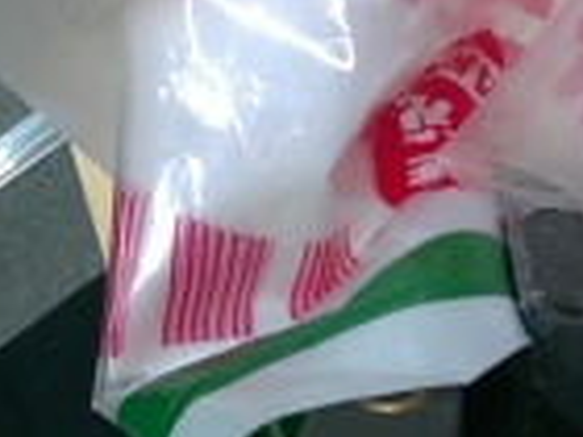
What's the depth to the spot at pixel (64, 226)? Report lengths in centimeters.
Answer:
129.4
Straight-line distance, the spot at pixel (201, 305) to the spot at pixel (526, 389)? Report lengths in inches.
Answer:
1.2
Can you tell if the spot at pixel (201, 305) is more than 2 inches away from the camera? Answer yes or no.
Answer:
yes
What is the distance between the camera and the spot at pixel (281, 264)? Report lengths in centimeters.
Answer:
8.6
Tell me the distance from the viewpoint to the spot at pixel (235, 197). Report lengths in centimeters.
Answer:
8.5
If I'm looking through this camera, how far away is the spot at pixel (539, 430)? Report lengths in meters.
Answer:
0.075
